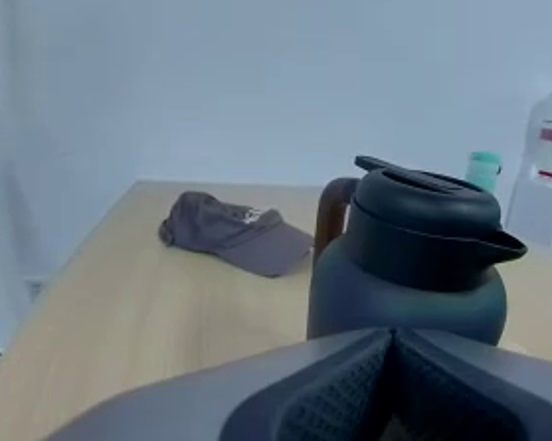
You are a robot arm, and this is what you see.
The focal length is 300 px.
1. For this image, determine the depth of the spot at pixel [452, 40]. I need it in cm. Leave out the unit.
87.2
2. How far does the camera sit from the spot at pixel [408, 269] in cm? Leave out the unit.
14.8
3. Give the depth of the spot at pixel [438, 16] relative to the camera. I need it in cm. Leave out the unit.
83.4
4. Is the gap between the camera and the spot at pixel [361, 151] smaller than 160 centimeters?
yes
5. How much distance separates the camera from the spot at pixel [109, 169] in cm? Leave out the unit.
91.2
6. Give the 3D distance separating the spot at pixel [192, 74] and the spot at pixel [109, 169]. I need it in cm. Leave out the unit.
36.9
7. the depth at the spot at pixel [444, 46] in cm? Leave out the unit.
87.9
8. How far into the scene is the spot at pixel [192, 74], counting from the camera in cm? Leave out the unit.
84.3
